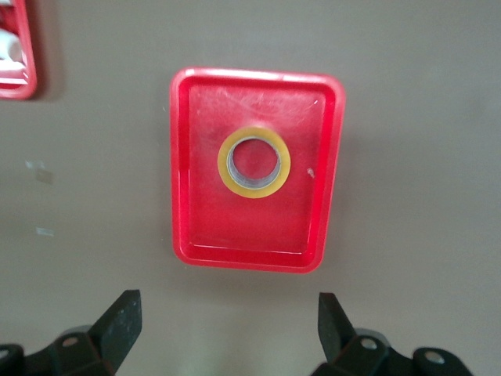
Quick check: width of the tray located at [317, 227]?
26.6 cm
What's the z-distance of the tray located at [317, 227] from the camera?
52.2 cm
In this picture, how far from the camera is the tape located at [254, 162]?
51.6 cm
